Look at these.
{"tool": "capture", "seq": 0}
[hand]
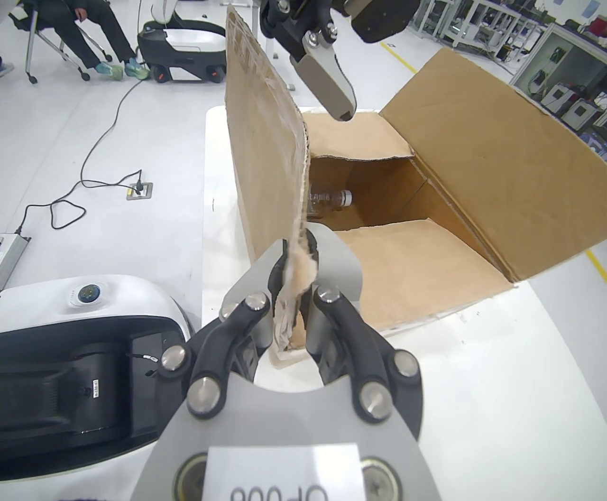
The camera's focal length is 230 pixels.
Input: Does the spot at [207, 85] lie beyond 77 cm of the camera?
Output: yes
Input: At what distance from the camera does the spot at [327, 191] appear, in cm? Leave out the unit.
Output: 38.9
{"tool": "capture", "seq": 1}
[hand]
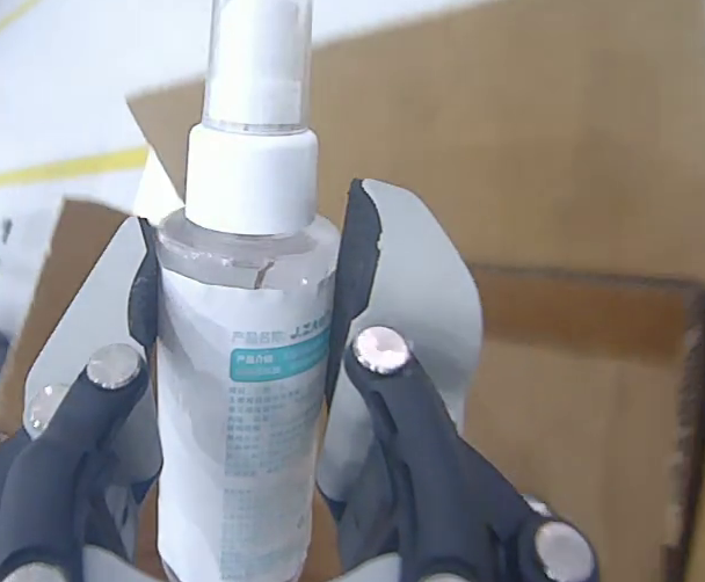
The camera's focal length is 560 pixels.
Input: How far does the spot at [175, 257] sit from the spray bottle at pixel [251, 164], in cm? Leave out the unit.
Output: 2.4
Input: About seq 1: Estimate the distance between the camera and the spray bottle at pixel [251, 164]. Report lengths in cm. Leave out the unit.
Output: 10.3
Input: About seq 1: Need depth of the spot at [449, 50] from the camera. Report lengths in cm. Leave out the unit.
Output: 20.3
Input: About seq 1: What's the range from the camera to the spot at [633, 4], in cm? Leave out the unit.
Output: 16.8
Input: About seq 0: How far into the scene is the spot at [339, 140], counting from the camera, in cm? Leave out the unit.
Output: 28.8
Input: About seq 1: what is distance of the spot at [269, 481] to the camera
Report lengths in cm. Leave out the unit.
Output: 12.2
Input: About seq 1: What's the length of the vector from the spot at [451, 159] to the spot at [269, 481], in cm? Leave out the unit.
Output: 16.1
